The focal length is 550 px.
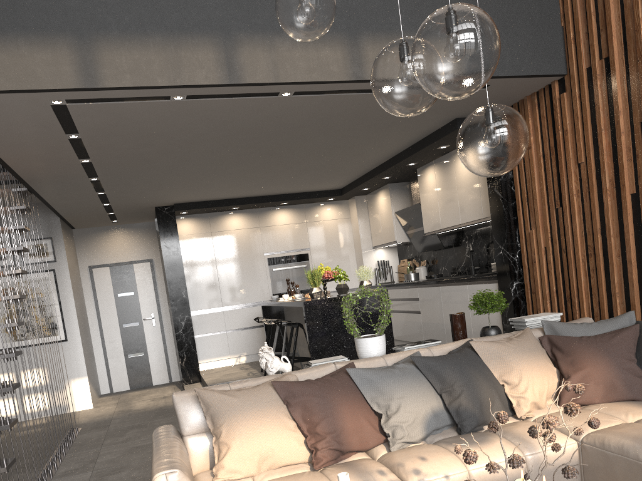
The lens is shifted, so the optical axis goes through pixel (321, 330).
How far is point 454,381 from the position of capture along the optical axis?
3158mm

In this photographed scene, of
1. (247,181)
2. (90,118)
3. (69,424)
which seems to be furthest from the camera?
(247,181)

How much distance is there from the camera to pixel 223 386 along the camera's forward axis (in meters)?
3.17

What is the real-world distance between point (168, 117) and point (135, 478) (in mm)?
2738

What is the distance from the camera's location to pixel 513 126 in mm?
1769

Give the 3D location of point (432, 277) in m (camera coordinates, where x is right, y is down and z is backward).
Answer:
(1.47, -0.69, -7.20)

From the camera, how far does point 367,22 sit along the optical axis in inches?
147

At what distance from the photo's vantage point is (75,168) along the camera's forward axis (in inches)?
198

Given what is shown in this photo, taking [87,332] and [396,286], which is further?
[87,332]

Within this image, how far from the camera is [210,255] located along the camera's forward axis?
8147 millimetres

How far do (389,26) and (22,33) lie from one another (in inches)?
90.7

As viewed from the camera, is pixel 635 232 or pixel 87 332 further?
pixel 87 332

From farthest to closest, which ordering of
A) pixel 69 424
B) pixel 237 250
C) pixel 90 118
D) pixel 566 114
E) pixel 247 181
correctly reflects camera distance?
pixel 237 250
pixel 247 181
pixel 69 424
pixel 566 114
pixel 90 118

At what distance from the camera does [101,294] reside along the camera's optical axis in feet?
28.6

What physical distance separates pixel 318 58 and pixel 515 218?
95.5 inches

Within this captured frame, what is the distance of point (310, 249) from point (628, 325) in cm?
560

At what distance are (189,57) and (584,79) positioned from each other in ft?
9.33

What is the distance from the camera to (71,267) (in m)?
7.75

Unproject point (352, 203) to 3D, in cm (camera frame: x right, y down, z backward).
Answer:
(49, -198, -861)

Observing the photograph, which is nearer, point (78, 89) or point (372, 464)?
point (372, 464)

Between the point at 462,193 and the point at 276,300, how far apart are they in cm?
260

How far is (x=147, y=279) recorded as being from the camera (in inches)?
351

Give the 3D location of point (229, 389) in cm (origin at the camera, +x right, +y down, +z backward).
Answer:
(-53, 34, -316)
